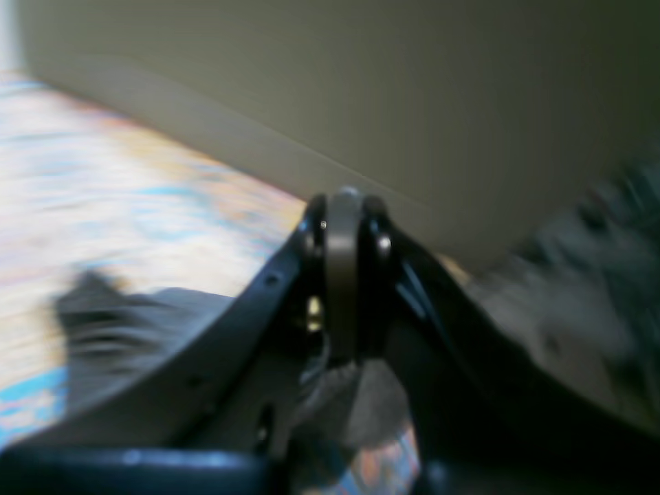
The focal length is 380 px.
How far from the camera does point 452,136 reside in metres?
0.446

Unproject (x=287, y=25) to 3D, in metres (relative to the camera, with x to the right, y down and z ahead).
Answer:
(-0.042, -0.222, 0.377)

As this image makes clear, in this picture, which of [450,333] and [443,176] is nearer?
[450,333]

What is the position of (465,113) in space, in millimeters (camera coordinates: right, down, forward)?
(155, -153, 419)

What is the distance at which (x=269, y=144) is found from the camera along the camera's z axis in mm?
506

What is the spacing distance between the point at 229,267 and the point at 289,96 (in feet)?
0.714

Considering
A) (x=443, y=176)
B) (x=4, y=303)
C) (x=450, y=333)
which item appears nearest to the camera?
(x=450, y=333)

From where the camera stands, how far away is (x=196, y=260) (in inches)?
18.27

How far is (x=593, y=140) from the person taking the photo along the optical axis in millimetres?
412

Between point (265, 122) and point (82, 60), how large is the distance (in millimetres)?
222

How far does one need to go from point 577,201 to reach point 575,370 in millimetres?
373

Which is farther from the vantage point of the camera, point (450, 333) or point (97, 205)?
point (97, 205)

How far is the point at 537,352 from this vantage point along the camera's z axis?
652mm

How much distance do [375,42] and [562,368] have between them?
63.6 cm

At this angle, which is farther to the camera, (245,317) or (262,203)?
(262,203)

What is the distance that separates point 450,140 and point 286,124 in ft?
0.672

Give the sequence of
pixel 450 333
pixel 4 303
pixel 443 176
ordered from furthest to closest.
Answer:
pixel 443 176 → pixel 4 303 → pixel 450 333

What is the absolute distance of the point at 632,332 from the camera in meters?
0.838

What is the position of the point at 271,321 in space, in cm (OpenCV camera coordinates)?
(-1.1, 1.4, 7.1)

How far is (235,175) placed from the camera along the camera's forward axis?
0.555m

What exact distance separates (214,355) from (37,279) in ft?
1.363

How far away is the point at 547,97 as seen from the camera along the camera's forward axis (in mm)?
386

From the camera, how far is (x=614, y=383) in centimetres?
70.6
